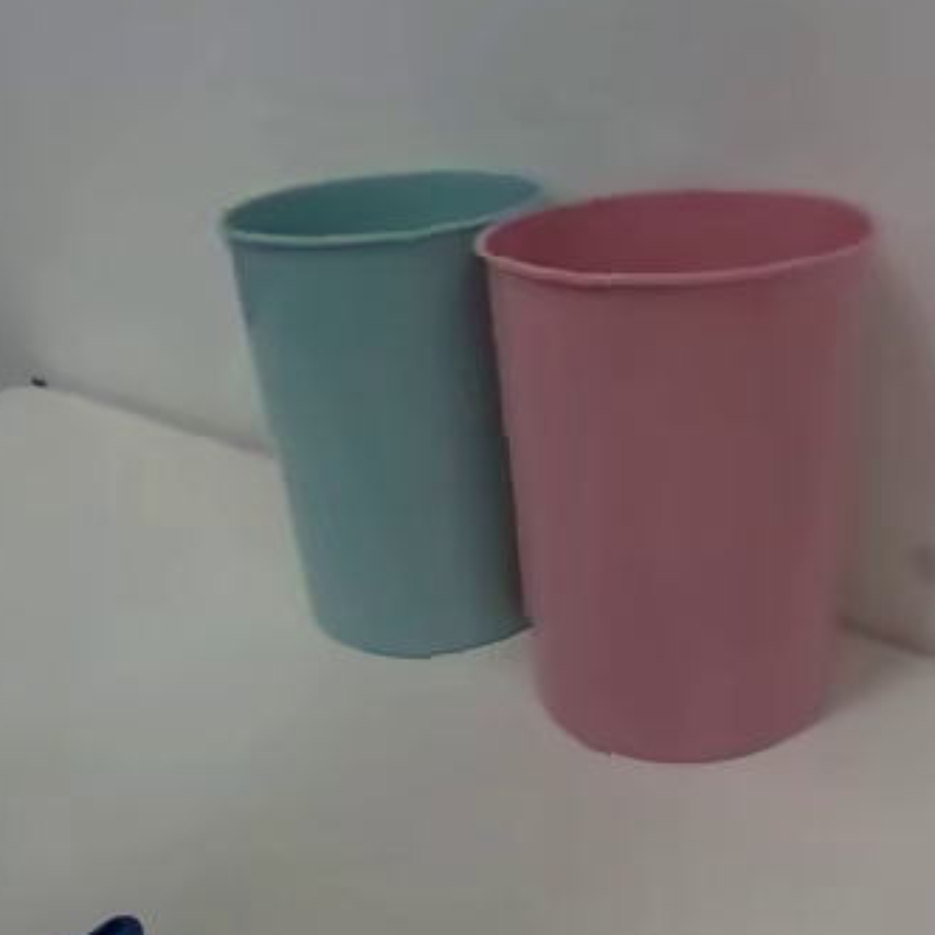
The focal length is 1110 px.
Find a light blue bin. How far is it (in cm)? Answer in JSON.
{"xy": [398, 423], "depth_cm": 52.7}
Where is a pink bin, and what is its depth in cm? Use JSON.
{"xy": [688, 480], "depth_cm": 43.5}
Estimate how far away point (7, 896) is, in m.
0.46
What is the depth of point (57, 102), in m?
0.84
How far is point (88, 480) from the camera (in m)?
0.84
